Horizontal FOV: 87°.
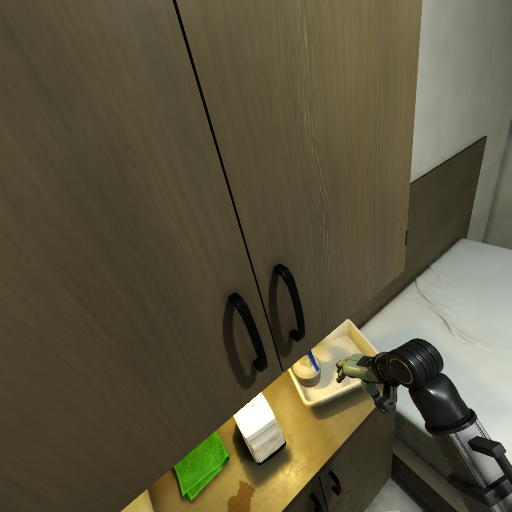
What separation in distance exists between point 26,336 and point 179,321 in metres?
0.153

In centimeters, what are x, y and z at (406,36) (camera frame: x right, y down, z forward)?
(23.8, -34.7, 42.6)

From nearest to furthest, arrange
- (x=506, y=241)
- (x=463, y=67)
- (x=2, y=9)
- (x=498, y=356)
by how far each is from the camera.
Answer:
(x=2, y=9) < (x=498, y=356) < (x=463, y=67) < (x=506, y=241)

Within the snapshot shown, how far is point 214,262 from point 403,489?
1.746m

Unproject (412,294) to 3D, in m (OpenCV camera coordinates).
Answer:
(1.007, 0.248, 1.738)

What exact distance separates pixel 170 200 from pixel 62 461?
33.6cm

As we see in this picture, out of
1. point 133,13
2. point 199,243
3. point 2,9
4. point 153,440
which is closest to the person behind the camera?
point 2,9

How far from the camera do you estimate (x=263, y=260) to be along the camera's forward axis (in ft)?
1.326

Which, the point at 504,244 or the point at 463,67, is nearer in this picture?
the point at 463,67

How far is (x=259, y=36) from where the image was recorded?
29.6cm

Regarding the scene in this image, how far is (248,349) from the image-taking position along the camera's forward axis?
0.448m

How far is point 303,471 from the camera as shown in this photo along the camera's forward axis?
0.784 meters

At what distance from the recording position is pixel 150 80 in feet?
0.825

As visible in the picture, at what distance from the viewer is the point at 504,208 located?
2302mm

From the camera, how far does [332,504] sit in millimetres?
987

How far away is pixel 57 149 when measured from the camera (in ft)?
0.752

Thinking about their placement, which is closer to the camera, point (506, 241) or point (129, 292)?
point (129, 292)

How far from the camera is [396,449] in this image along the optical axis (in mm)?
1291

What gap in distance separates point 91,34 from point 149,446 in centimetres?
48.8

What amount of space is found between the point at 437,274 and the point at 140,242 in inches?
80.76

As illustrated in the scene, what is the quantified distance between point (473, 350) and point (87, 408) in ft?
5.474

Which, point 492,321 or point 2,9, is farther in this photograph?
point 492,321

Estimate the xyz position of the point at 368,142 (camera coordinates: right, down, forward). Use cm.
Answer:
(19.0, -19.1, 45.5)
